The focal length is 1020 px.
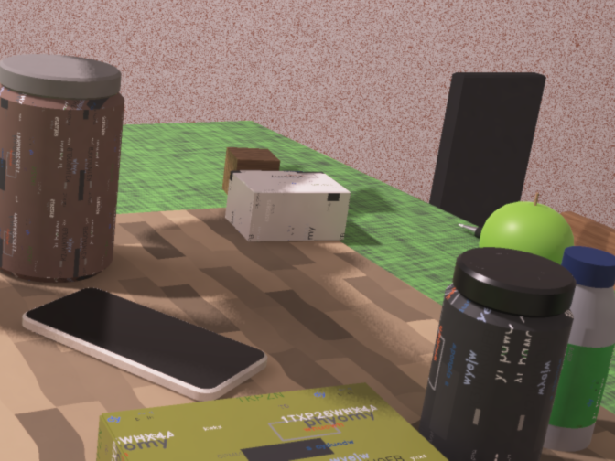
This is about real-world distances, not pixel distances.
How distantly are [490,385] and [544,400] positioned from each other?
31mm

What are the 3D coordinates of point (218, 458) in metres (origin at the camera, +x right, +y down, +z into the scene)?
(-0.041, 0.105, 0.466)

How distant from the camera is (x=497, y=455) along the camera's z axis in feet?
1.657

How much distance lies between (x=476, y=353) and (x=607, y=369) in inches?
4.60

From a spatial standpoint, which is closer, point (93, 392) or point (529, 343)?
point (529, 343)

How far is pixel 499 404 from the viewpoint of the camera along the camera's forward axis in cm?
49.6

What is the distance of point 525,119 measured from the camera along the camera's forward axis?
2.044m

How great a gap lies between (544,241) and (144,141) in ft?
1.614

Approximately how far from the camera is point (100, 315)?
645mm

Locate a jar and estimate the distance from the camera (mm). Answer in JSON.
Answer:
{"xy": [54, 166], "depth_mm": 669}

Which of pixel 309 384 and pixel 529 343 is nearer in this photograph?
pixel 529 343

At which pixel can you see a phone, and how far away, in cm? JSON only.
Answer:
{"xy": [146, 343], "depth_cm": 61.6}

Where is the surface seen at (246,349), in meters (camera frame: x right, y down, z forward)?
(-0.038, 0.074, 0.627)

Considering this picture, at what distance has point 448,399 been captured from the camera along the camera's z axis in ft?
1.667

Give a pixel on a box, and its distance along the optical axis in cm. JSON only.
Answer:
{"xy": [286, 206], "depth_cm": 83.8}

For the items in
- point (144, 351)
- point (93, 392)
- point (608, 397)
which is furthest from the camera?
point (608, 397)

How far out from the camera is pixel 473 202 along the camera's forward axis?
203.7 centimetres

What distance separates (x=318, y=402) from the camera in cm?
53.1

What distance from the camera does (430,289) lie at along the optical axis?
0.796m

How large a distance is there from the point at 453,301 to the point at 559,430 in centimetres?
12.5
